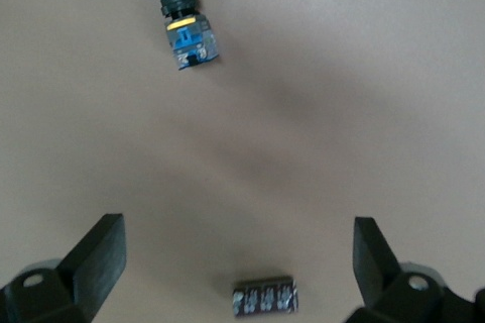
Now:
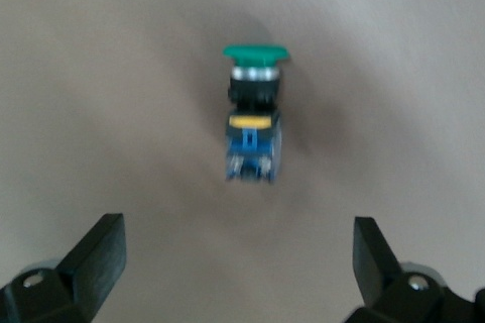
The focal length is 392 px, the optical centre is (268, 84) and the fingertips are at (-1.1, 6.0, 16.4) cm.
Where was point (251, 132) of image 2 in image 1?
[184, 31]
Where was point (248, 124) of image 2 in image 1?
[179, 25]
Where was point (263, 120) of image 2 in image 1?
[188, 19]
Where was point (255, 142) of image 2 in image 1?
[189, 37]
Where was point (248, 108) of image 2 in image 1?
[178, 17]
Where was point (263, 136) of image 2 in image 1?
[194, 32]
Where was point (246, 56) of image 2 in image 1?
out of view
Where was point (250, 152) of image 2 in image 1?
[189, 46]
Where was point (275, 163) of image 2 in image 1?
[209, 48]
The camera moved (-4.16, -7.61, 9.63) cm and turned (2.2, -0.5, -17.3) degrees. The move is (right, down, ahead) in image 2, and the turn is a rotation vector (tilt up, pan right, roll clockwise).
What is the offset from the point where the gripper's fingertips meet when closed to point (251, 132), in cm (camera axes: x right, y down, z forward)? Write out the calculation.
In image 1: (184, 31)
Lens distortion: small
With the camera's turn undone = (184, 31) rotated by (-2.2, 0.5, 17.3) degrees = (205, 24)
Disparity in y = 24 − 132 = -108 px
Pixels from centre = 24 − 84 = -60 px
Depth = (focal length × move down − pixels from centre × move ahead) ÷ disparity = (392 × (-7.61) − (-60) × 9.63) ÷ (-108) = (-2983.12 − (-577.8)) ÷ (-108) = -2405.32 ÷ (-108) = 22.3 cm
Right of the camera = (x − centre x) × depth ÷ focal length = (251 − 268) × 22.3 ÷ 392 = -1.0 cm
Down from the camera = (y − centre y) × depth ÷ focal length = (132 − 84) × 22.3 ÷ 392 = 2.7 cm
Offset = (right, down, depth) − fingertips = (-1.0, 2.7, 22.3) − (-1.1, 6.0, 16.4) = (0.1, -3.3, 5.9) cm
Between the fingers? no
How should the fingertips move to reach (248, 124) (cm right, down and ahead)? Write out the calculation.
In image 1: (179, 25)
Lens distortion: small
With the camera's turn undone = (179, 25) rotated by (-2.2, 0.5, 17.3) degrees = (202, 17)
Disparity in y = 17 − 124 = -107 px
Pixels from centre = 17 − 84 = -67 px
Depth = (focal length × move down − pixels from centre × move ahead) ÷ disparity = (392 × (-7.61) − (-67) × 9.63) ÷ (-107) = (-2983.12 − (-645.21)) ÷ (-107) = -2337.91 ÷ (-107) = 21.8 cm
Right of the camera = (x − centre x) × depth ÷ focal length = (248 − 268) × 21.8 ÷ 392 = -1.1 cm
Down from the camera = (y − centre y) × depth ÷ focal length = (124 − 84) × 21.8 ÷ 392 = 2.2 cm
Offset = (right, down, depth) − fingertips = (-1.1, 2.2, 21.8) − (-1.1, 6.0, 16.4) = (0.0, -3.8, 5.4) cm
Between the fingers? no
